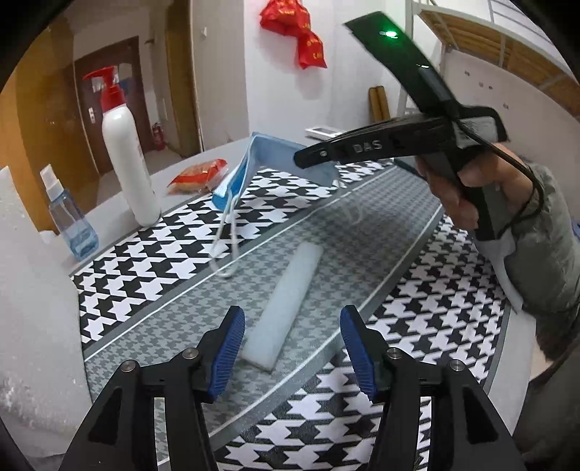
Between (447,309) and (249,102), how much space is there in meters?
1.34

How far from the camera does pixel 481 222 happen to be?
0.13 meters

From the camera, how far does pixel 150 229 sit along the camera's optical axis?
0.22 meters

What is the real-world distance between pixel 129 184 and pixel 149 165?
9.598 feet

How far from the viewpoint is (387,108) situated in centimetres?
178.9

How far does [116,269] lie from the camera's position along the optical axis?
0.18 m

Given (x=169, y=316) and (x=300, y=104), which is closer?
(x=169, y=316)

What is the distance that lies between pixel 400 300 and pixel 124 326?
226 millimetres

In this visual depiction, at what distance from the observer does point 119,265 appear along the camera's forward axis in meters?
0.18

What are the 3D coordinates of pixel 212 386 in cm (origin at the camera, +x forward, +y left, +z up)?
(6.2, 2.7, -4.6)

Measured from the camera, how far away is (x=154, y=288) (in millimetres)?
167

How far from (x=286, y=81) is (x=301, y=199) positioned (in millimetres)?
1323

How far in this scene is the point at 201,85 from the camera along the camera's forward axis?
4.235ft

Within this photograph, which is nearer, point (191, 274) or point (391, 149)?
point (391, 149)

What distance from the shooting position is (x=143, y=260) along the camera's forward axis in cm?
19.0

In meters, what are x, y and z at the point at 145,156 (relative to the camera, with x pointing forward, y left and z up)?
(2.615, 2.200, 1.437)

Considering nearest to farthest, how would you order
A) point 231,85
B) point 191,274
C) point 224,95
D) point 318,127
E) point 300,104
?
point 191,274, point 318,127, point 231,85, point 224,95, point 300,104

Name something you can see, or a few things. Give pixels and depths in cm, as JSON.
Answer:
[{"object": "long white foam strip", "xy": [286, 308], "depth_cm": 14.6}, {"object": "houndstooth cloth", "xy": [428, 319], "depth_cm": 14.6}]
